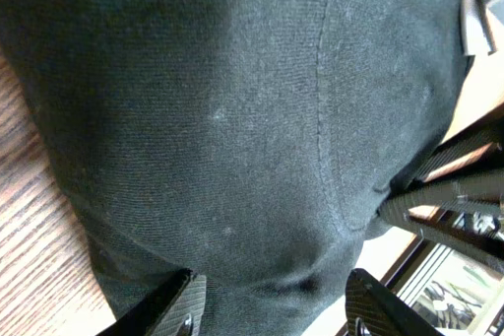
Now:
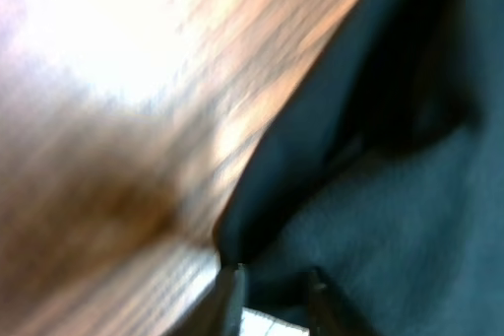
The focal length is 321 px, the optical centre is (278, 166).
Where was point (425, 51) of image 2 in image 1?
out of view
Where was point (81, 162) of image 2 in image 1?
out of view
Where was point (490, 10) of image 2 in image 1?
out of view
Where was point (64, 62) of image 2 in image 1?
out of view
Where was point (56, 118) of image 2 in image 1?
out of view
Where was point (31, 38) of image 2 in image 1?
out of view
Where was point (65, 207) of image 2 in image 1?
out of view
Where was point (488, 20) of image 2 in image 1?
out of view
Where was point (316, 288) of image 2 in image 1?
on the gripper
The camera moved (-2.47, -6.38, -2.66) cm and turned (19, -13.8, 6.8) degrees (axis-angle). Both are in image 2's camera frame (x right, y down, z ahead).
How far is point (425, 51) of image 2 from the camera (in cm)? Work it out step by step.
Match in image 1: out of view, so can't triangulate
Depth ≈ 15.0 cm
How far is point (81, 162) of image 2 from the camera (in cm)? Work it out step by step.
Match in image 1: out of view, so can't triangulate
Depth ≈ 10.3 cm
